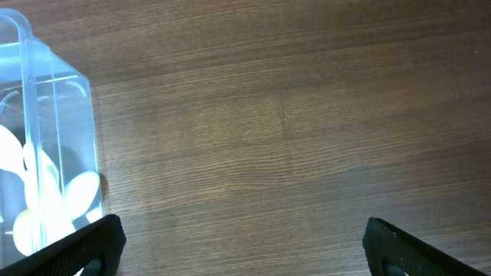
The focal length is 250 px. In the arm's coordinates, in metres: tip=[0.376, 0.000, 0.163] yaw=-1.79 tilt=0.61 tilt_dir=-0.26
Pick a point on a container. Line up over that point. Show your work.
Container: at (50, 187)
Going straight down, the gripper lands at: (239, 199)
Gap right in the image ≈ -0.187 m
Gap up in the image ≈ 0.010 m
Image right, in the arm's axes = (cos(yaw), sin(yaw)) = (cos(-1.79), sin(-1.79)) = (-0.217, -0.976)
Image up, in the arm's axes = (-sin(yaw), cos(yaw)) = (0.976, -0.217)
Move = gap right · image right + gap up · image up = -0.187 · (-0.217, -0.976) + 0.010 · (0.976, -0.217) = (0.050, 0.180) m
Target = tip + move = (0.376, 0.000) + (0.050, 0.180) = (0.426, 0.180) m
Distance to move = √(0.050² + 0.180²) = 0.187 m
Lined up before moving (within 0.02 m)? 0.187 ≥ 0.02, so no
